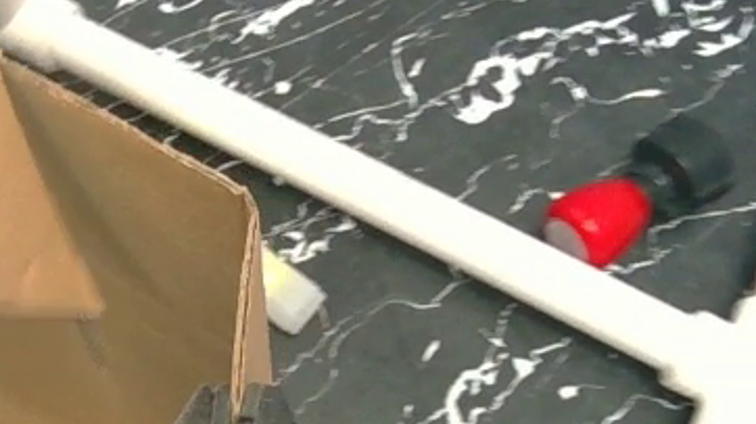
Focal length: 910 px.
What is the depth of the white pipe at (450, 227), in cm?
38.7
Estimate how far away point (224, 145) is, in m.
0.401
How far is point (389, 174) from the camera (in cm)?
38.4
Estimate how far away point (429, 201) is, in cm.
37.9
